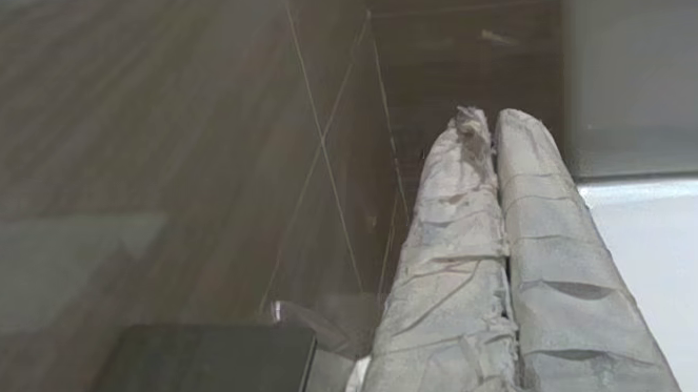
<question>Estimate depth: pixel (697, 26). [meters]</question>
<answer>About 0.676 m from the camera.</answer>
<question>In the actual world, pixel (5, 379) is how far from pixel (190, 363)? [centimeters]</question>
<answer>Around 8.2 cm, point to point.</answer>
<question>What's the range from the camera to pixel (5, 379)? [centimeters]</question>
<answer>The depth is 29.6 cm.</answer>
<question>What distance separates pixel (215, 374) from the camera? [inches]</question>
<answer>About 13.3 in.</answer>
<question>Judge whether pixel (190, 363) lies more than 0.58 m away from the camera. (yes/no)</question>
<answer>No.</answer>
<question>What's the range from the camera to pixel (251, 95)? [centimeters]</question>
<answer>About 57.4 cm from the camera.</answer>
